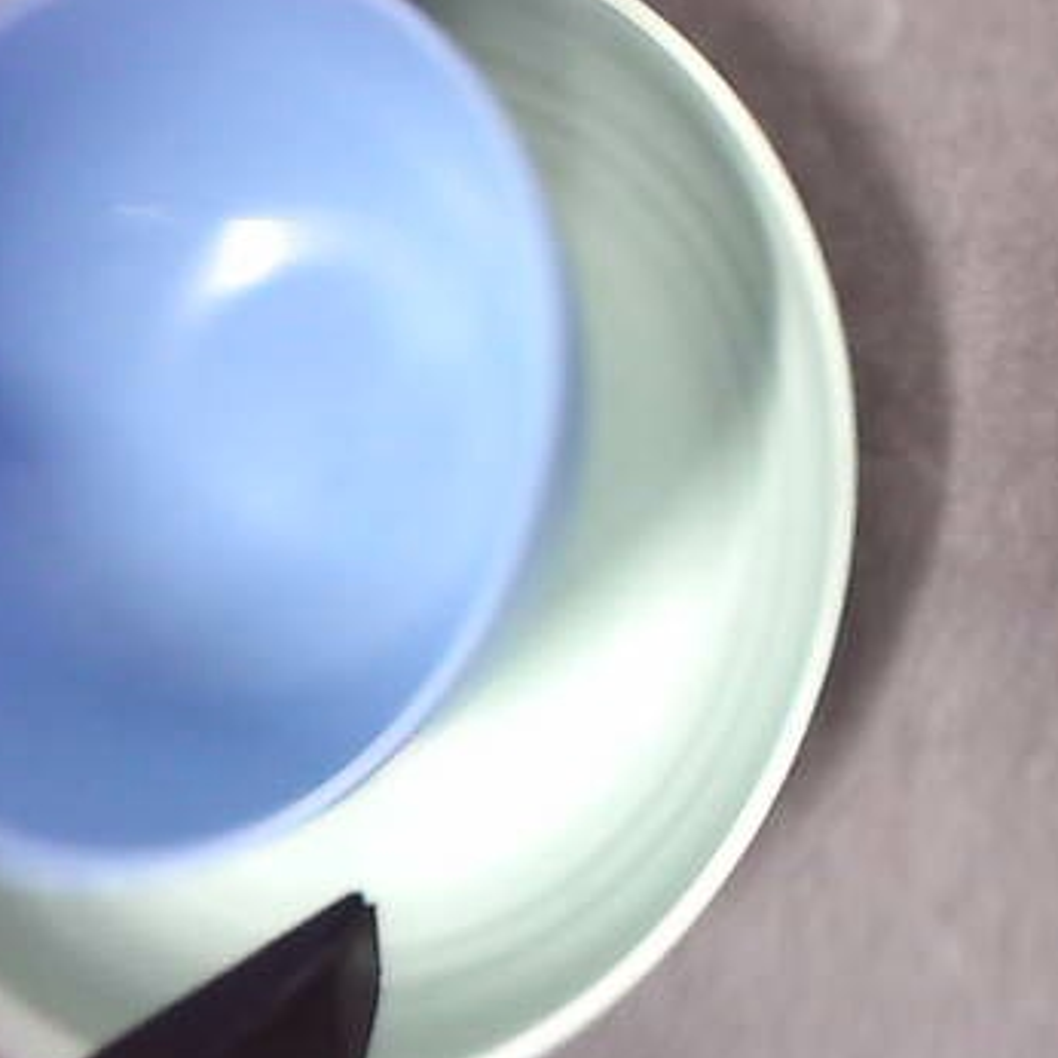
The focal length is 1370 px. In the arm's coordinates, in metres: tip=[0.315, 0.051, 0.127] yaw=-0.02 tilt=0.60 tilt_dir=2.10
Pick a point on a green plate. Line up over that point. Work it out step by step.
Green plate: at (561, 824)
Where the gripper would land: (950, 873)
Gap right in the image ≈ -0.064 m
Gap up in the image ≈ 0.007 m
Image right, in the arm's axes = (cos(yaw), sin(yaw)) = (cos(-0.02), sin(-0.02)) = (1.000, -0.020)
Image up, in the arm's axes = (-sin(yaw), cos(yaw)) = (0.020, 1.000)
Move = gap right × image right + gap up × image up = -0.064 × (1.000, -0.020) + 0.007 × (0.020, 1.000) = (-0.064, 0.008) m
Goal = tip + move = (0.315, 0.051) + (-0.064, 0.008) = (0.251, 0.059) m
Length of the move = √((-0.064)² + 0.008²) = 0.064 m
Lined up before the move (within 0.02 m)? 0.064 ≥ 0.02, so no
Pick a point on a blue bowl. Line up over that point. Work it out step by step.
Blue bowl: at (172, 347)
Where the gripper would land: (950, 873)
Gap right in the image ≈ -0.142 m
Gap up in the image ≈ 0.094 m
Image right, in the arm's axes = (cos(yaw), sin(yaw)) = (cos(-0.02), sin(-0.02)) = (1.000, -0.020)
Image up, in the arm's axes = (-sin(yaw), cos(yaw)) = (0.020, 1.000)
Move = gap right × image right + gap up × image up = -0.142 × (1.000, -0.020) + 0.094 × (0.020, 1.000) = (-0.140, 0.097) m
Goal = tip + move = (0.315, 0.051) + (-0.140, 0.097) = (0.175, 0.148) m
Length of the move = √((-0.140)² + 0.097²) = 0.170 m
Lined up before the move (within 0.02 m)? 0.170 ≥ 0.02, so no
